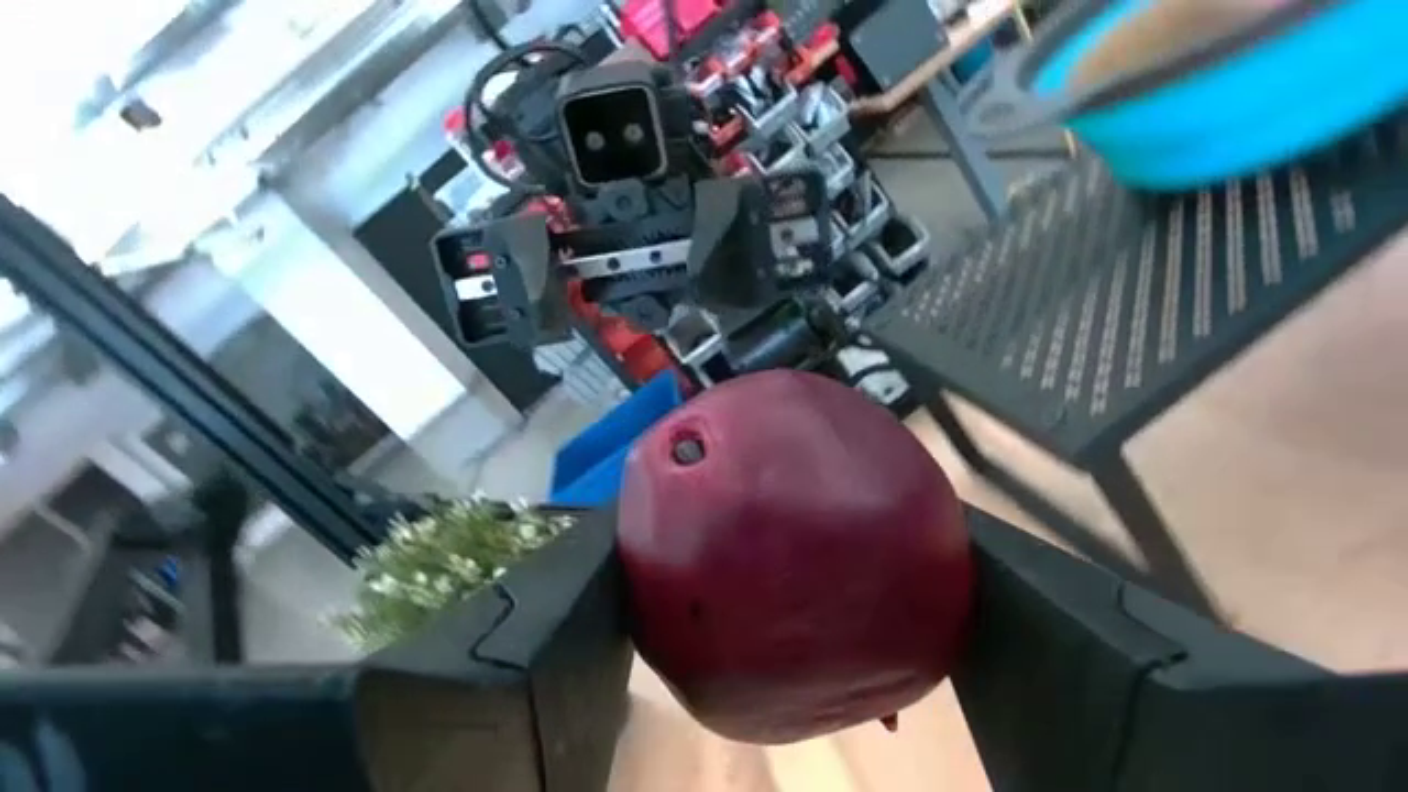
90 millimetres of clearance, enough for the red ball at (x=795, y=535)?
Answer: Yes.
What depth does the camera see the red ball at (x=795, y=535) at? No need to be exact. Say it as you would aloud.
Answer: Seventy-eight millimetres.
